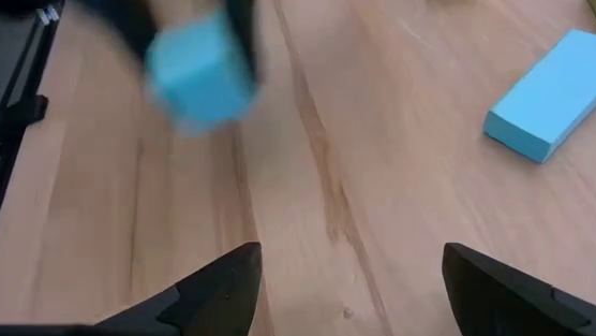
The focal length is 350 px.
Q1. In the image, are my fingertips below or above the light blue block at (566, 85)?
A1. The fingertips appear below the light blue block at (566, 85) in the image.

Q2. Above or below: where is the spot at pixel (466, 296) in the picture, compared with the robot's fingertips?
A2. The spot at pixel (466, 296) appears below the robot's fingertips in the picture.

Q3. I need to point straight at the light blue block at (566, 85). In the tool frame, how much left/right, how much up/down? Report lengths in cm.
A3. You'd move 9.4 centimetres right and 4.8 centimetres up.

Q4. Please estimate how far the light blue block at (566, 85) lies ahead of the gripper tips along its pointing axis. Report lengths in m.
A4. Estimated 0.057 metres.

